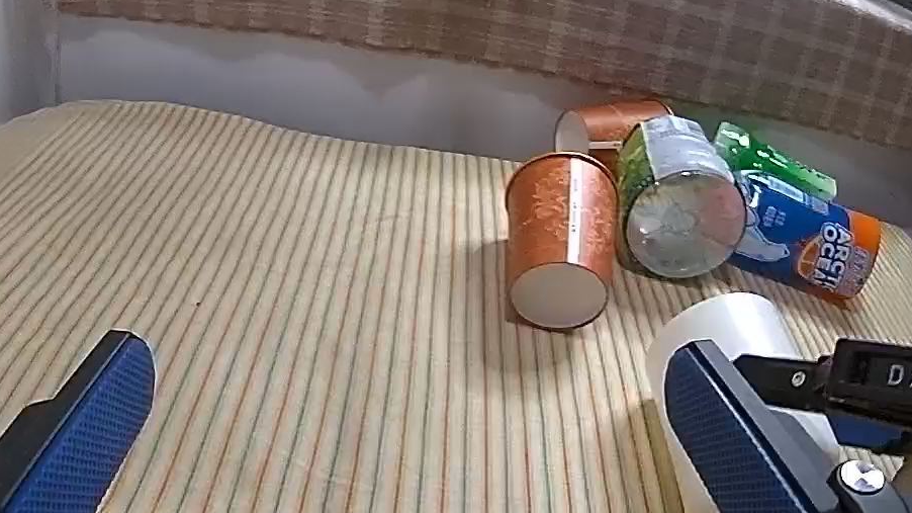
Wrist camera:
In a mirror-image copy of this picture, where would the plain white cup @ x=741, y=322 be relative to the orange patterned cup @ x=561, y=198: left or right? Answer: left
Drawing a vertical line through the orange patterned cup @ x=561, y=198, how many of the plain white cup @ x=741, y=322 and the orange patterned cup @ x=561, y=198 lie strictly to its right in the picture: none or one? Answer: one
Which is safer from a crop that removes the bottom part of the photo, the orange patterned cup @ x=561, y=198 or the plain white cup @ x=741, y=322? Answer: the orange patterned cup
